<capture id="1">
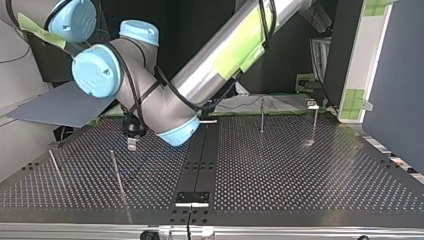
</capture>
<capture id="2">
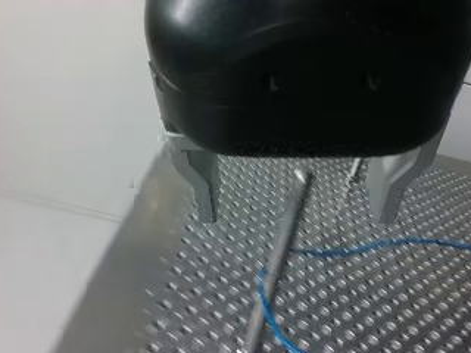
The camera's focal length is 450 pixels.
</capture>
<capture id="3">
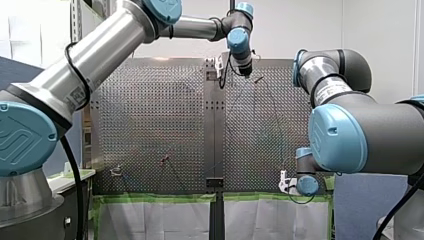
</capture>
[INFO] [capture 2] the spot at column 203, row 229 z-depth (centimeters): 44
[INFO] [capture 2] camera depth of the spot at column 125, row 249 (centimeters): 40
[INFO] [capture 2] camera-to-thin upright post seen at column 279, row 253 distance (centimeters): 28
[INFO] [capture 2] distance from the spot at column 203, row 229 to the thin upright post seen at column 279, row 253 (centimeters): 18
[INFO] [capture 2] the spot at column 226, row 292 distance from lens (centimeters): 38
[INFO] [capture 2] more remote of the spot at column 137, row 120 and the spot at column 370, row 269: spot at column 137, row 120
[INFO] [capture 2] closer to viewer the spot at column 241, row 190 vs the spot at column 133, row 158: spot at column 241, row 190
